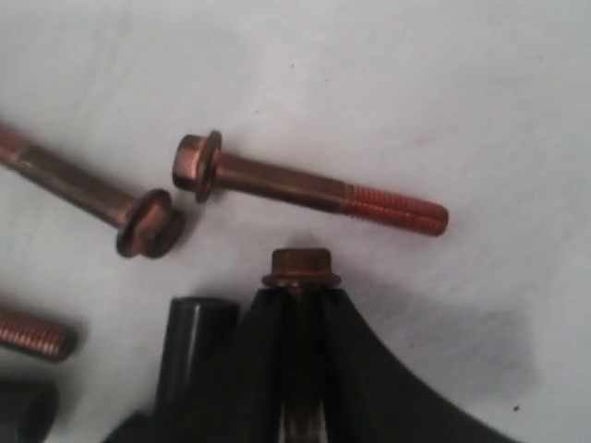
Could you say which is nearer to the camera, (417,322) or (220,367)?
(220,367)

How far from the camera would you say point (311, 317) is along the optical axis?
10.5 cm

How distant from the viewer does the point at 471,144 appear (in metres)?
0.124

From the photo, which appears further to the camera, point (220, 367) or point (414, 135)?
point (414, 135)

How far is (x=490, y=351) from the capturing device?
4.64 inches

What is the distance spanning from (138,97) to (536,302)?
11.8 cm

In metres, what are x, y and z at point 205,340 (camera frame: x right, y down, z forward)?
(-0.020, 0.030, 0.100)

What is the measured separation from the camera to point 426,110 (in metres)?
0.125

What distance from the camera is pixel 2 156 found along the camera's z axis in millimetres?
103

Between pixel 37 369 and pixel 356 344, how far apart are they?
0.267ft

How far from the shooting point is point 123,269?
118 millimetres

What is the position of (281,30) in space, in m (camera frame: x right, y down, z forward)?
(-0.004, -0.047, 0.126)

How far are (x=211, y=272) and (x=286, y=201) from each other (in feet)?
0.091

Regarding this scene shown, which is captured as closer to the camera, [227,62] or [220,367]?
[220,367]

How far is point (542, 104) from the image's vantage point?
0.126 meters

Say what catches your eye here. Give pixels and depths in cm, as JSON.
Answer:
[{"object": "copper bolt", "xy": [301, 266], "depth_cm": 10.9}]

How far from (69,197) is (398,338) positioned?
8.6 centimetres

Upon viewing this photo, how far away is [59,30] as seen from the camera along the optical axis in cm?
12.3
